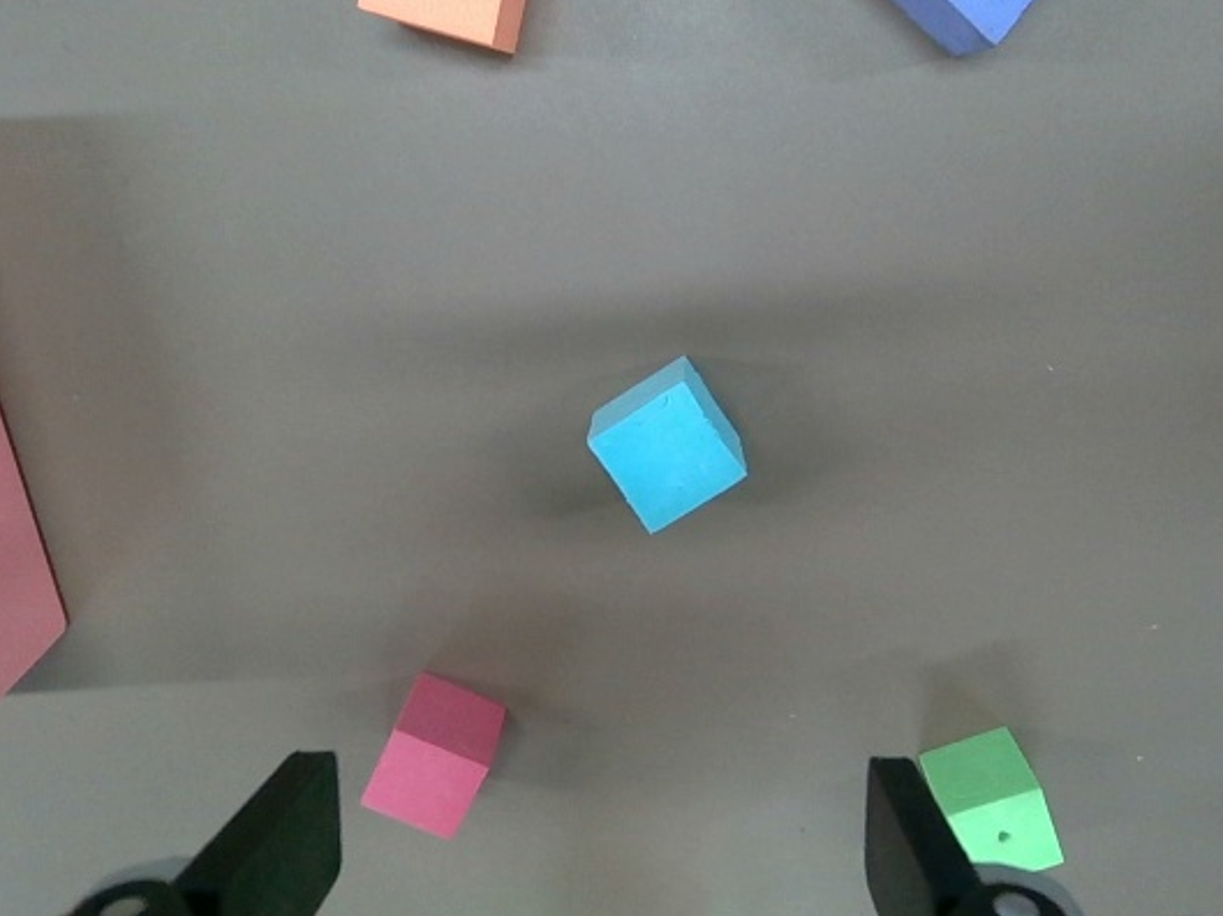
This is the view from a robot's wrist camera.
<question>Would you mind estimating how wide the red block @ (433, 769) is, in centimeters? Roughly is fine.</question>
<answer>6</answer>
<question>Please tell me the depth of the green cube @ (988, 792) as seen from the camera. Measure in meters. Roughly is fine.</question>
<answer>0.53</answer>
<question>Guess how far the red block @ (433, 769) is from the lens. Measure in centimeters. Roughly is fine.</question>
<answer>51</answer>
